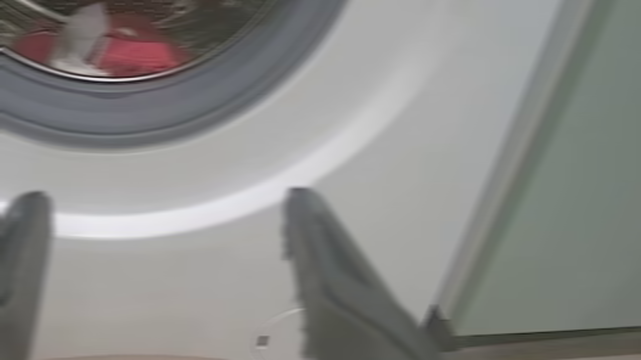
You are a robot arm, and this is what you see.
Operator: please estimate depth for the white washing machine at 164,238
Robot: 18.7 in or so.
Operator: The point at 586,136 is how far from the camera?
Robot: The depth is 20.1 in.
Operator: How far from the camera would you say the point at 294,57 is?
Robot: Roughly 16.2 in.
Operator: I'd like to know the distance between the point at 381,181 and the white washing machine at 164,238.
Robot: I get 6.9 in.
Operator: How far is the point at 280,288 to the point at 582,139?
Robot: About 10.5 in.
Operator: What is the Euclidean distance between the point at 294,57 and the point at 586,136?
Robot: approx 9.6 in
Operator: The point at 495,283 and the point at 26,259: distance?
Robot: Straight line: 22.3 in.
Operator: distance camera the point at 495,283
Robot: That's 24.0 in.
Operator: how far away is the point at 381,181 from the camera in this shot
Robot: It's roughly 19.0 in from the lens.
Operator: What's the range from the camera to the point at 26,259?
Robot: Around 3.5 in.
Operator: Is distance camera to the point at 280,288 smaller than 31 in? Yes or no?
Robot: yes
